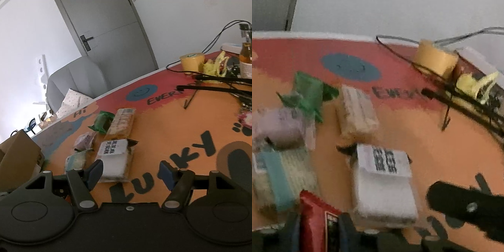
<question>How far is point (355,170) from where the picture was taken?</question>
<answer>21.5 centimeters</answer>
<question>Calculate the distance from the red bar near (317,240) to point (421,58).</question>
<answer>44.9 centimeters</answer>
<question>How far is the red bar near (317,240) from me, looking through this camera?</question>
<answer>12.1 centimeters</answer>
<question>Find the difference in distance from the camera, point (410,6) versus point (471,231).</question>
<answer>82.7 centimeters</answer>
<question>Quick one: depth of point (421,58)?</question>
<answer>51.7 centimeters</answer>
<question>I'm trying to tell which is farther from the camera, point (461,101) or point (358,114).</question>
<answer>point (461,101)</answer>
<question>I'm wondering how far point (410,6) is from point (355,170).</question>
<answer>101.5 centimeters</answer>
